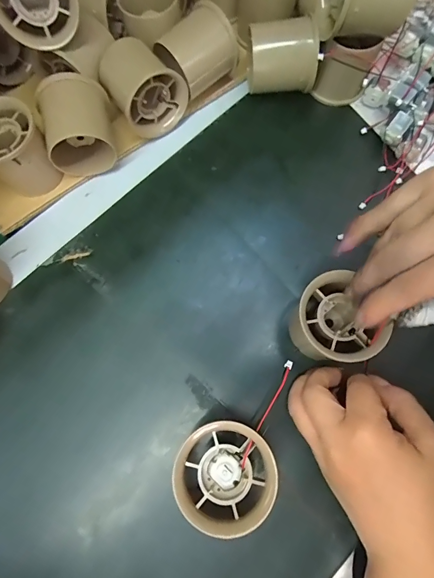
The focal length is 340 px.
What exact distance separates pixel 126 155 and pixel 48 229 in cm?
9.3

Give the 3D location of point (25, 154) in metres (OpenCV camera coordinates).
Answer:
(-0.140, -0.099, 0.246)

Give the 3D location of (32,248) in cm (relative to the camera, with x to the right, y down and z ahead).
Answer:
(-15.1, -3.3, 27.6)

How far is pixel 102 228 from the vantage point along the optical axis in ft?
0.908

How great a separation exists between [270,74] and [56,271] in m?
0.240

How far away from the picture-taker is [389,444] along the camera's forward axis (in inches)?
6.84

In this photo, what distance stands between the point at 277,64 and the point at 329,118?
0.071 m

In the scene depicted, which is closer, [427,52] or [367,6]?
[367,6]

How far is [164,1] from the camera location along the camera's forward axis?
0.938 ft

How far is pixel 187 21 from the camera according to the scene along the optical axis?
0.285 m

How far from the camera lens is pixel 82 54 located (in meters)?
0.266

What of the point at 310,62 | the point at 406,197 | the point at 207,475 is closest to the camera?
the point at 406,197

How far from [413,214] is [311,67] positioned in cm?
17.8

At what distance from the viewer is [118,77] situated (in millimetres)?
269

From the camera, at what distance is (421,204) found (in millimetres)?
163

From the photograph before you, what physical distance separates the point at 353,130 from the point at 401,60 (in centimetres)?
7.3

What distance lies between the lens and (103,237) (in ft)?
0.901

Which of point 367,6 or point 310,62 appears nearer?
point 367,6

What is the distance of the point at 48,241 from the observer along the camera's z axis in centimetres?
27.9

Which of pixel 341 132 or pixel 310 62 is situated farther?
pixel 341 132

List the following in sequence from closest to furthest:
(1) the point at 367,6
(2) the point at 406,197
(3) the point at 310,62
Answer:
(2) the point at 406,197 < (1) the point at 367,6 < (3) the point at 310,62

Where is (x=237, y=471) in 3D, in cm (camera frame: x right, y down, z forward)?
(1.2, 10.3, 19.1)

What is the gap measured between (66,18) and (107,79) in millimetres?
44
